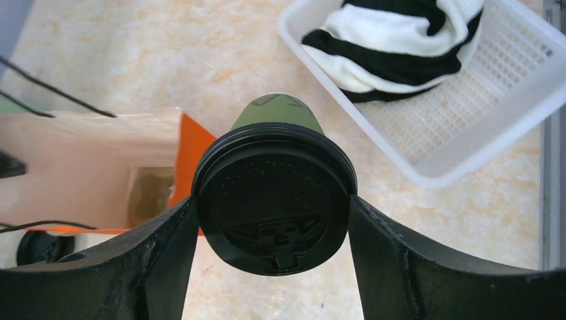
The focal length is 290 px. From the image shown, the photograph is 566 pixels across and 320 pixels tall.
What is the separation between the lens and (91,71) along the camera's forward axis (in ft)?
2.08

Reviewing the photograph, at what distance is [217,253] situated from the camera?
15.3cm

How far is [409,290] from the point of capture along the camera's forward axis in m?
0.08

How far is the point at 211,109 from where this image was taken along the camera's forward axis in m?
0.55

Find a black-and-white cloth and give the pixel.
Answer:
(400, 47)

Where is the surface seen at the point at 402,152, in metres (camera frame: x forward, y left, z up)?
(0.464, -0.191, 0.016)

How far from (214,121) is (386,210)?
343mm

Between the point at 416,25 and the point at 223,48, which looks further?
the point at 223,48

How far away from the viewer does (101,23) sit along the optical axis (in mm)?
664

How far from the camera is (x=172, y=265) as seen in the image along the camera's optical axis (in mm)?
104

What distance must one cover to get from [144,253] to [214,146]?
64 mm

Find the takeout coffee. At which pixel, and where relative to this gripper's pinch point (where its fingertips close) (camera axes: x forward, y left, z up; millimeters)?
[273,193], offset (-10, 1, 6)

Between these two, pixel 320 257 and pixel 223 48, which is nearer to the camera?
pixel 320 257

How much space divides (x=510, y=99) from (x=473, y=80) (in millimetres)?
62

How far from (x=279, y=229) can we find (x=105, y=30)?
2.404 ft

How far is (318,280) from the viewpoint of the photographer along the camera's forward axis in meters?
0.45

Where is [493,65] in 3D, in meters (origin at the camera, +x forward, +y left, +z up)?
(0.444, -0.328, 0.151)

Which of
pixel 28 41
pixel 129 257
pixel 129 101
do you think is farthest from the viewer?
pixel 28 41

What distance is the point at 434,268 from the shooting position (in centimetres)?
6.7
